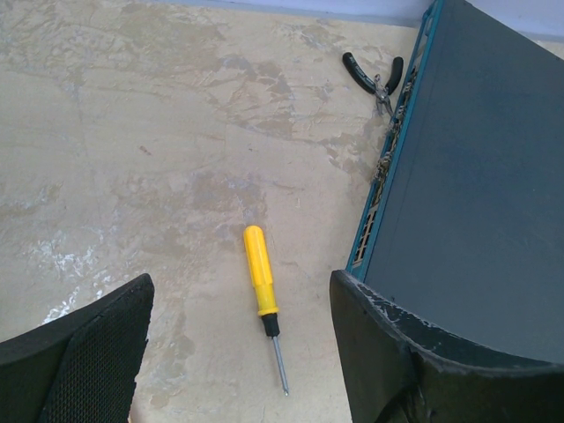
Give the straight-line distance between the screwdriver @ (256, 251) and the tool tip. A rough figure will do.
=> It measures 19 centimeters.
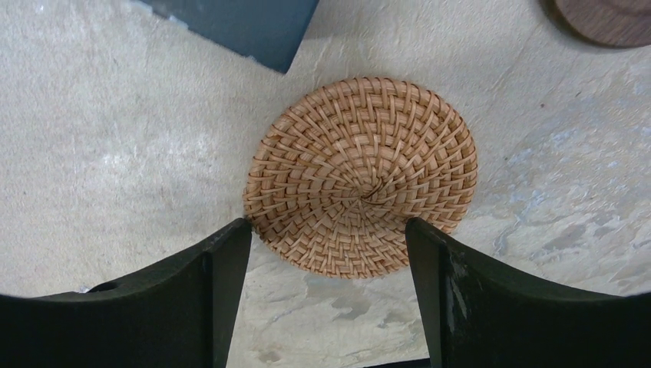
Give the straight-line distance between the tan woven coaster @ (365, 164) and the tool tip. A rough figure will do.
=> It measures 3 centimeters.
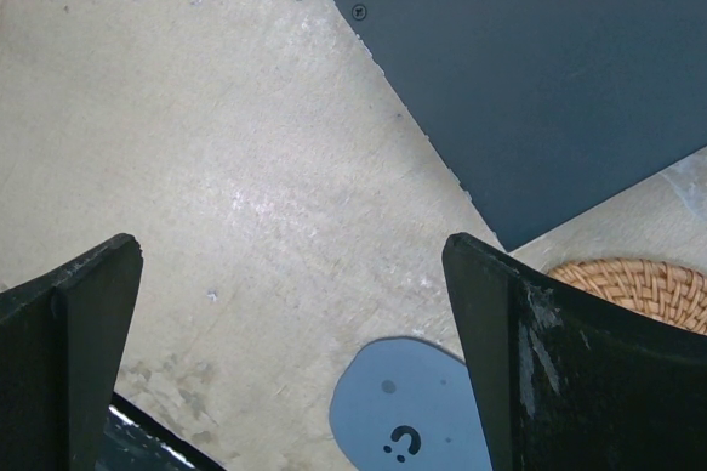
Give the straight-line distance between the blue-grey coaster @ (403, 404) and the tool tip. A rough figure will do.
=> It measures 15 centimeters.
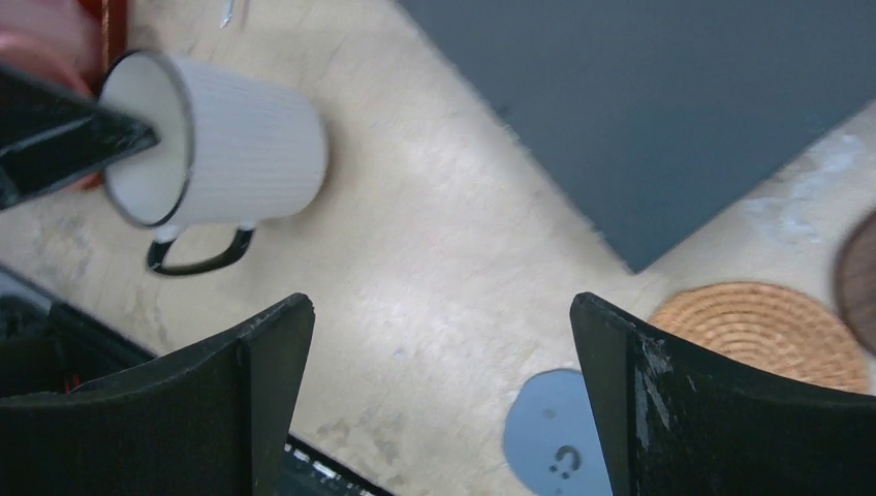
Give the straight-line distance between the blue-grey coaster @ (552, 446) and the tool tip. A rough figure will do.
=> It measures 16 centimeters.
